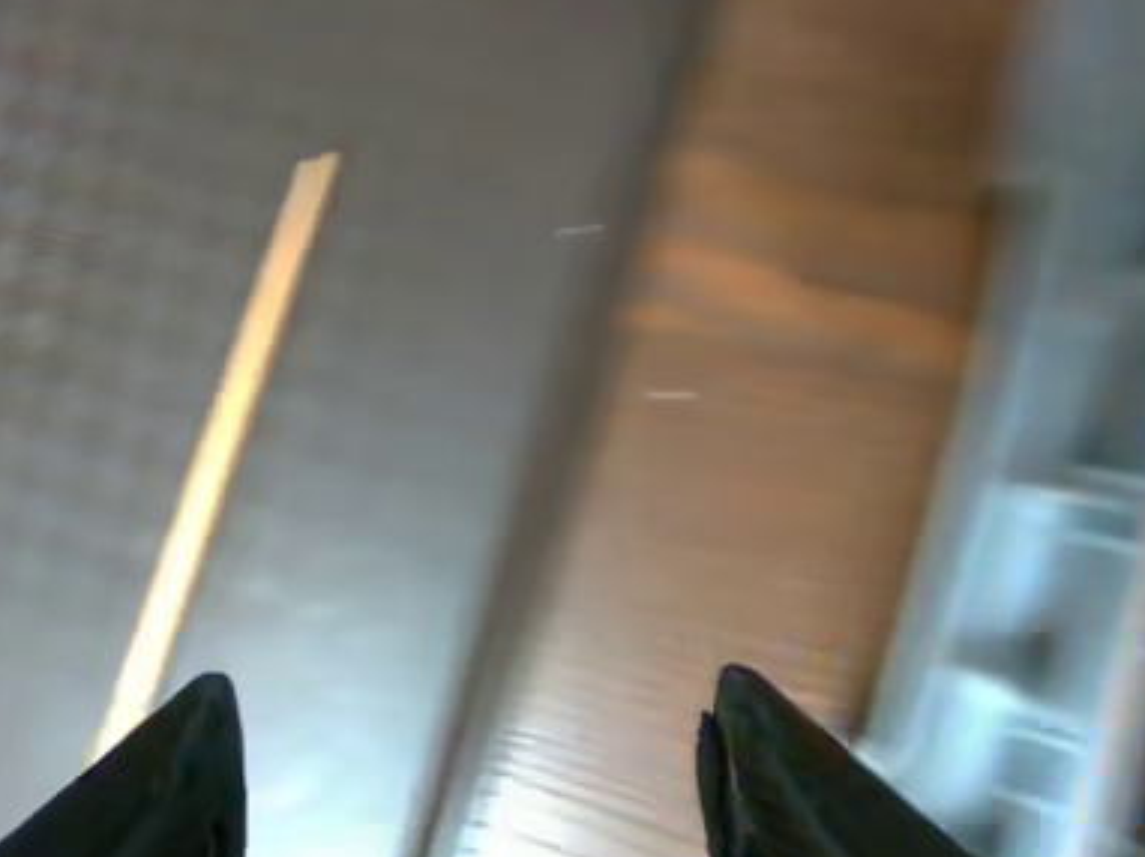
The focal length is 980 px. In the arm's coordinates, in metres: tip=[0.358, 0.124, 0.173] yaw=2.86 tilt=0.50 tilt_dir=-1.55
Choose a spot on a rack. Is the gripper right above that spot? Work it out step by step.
Rack: at (1125, 468)
Where the gripper would land: (561, 557)
Gap right in the picture ≈ 0.139 m
Gap up in the picture ≈ 0.027 m
Picture right, in the arm's axes = (cos(yaw), sin(yaw)) = (cos(2.86), sin(2.86)) = (-0.961, 0.278)
Picture up, in the arm's axes = (-sin(yaw), cos(yaw)) = (-0.278, -0.961)
Move = gap right × picture right + gap up × picture up = 0.139 × (-0.961, 0.278) + 0.027 × (-0.278, -0.961) = (-0.141, 0.013) m
New position = tip + move = (0.358, 0.124) + (-0.141, 0.013) = (0.217, 0.137) m
Length of the move = √((-0.141)² + 0.013²) = 0.142 m
Lined up (within 0.02 m)? 0.142 ≥ 0.02, so no
